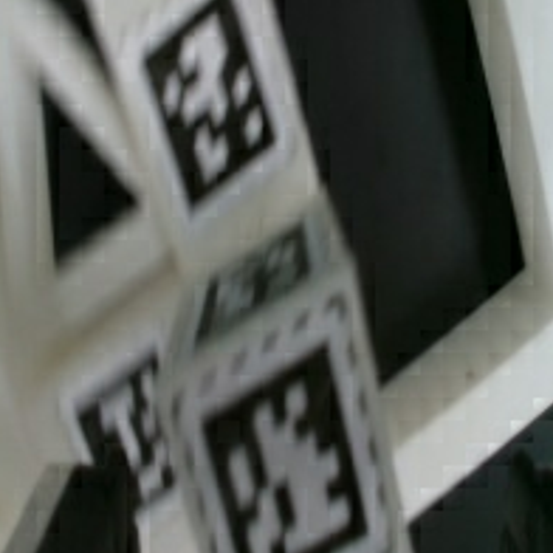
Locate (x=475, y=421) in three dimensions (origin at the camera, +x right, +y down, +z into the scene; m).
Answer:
(0.080, 0.033, 0.178)

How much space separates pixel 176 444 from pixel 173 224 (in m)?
0.032

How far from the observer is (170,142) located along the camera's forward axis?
0.093m

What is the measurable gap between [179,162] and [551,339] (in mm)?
152

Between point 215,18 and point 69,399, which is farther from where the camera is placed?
point 69,399

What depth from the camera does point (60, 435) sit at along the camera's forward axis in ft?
0.368

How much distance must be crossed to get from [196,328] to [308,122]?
0.376 ft

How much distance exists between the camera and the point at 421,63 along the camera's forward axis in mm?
182

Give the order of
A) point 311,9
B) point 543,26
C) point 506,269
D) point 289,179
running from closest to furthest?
point 289,179
point 543,26
point 311,9
point 506,269

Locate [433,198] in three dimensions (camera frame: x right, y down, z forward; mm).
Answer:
(68, -19, 192)

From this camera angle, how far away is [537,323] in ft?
0.576

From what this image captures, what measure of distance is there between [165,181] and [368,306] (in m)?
0.126

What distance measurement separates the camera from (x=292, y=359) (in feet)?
0.235

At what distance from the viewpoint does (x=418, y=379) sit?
0.197 metres

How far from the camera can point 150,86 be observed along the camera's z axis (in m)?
0.091

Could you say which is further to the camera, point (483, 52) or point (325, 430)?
point (483, 52)

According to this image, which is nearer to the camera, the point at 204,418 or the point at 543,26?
the point at 204,418

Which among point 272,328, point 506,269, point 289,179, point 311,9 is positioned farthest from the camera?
point 506,269

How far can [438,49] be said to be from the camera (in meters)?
0.181

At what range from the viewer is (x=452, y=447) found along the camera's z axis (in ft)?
0.589

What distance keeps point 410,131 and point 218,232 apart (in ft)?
0.386

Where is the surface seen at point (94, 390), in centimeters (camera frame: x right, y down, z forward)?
(-4.4, 1.5, 11.0)
